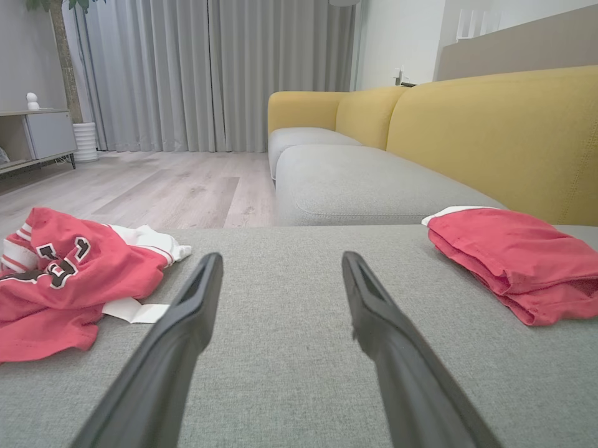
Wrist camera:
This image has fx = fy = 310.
Prompt: Estimate the camera's range to point column 527, row 410. In m, please.
Response: about 0.21 m

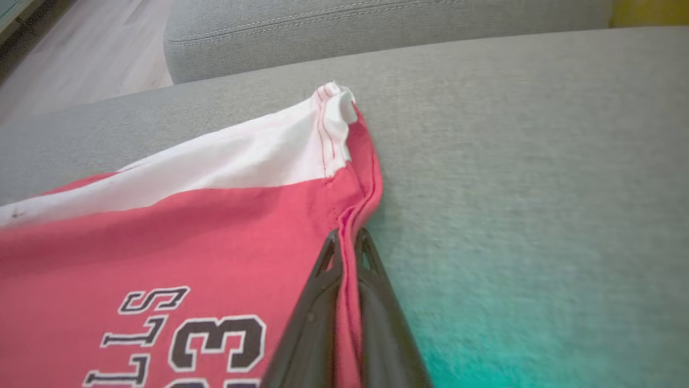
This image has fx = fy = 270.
Prompt: Estimate the camera's range to point column 586, row 301. In m, please.
Response: about 0.09 m

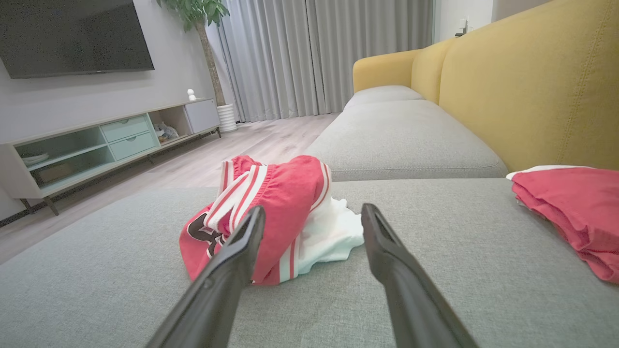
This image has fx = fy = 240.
Prompt: Estimate the camera's range to the garment near column 271, row 208. In m, please.
Response: about 0.21 m

